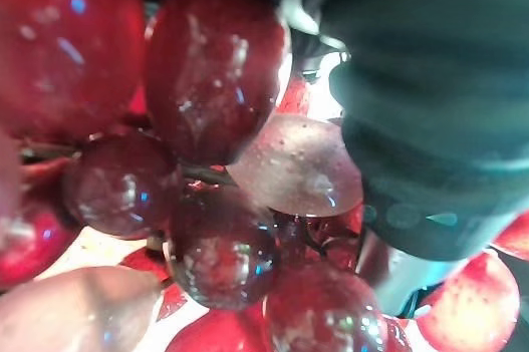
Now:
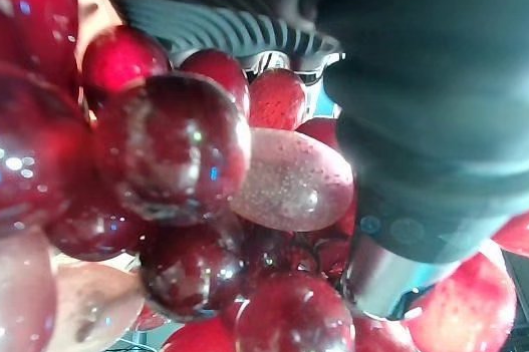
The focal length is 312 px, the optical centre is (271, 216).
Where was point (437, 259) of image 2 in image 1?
on the gripper
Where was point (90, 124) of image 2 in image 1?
moved
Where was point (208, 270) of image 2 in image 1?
moved
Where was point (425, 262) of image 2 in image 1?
on the gripper
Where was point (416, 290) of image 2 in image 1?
on the gripper
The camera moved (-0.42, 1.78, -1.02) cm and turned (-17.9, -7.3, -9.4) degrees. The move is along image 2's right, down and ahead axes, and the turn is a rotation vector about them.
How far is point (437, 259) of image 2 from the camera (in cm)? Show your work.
In image 1: it moves with the camera, so can't triangulate
Estimated depth ~ 6.6 cm
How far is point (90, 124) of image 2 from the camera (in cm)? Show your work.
In image 1: it moved, so can't triangulate
Estimated depth ~ 6.4 cm
